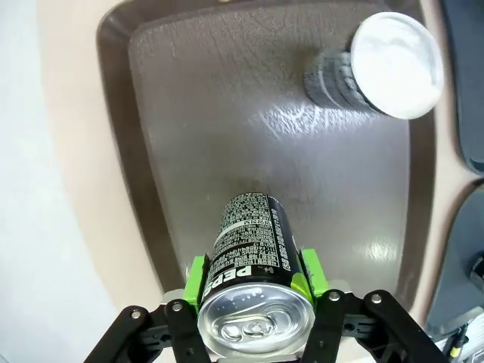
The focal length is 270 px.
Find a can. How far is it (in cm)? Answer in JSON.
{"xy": [255, 313], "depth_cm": 10.1}
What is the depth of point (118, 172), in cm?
24.9
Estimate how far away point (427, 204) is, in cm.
23.2
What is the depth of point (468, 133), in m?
0.227
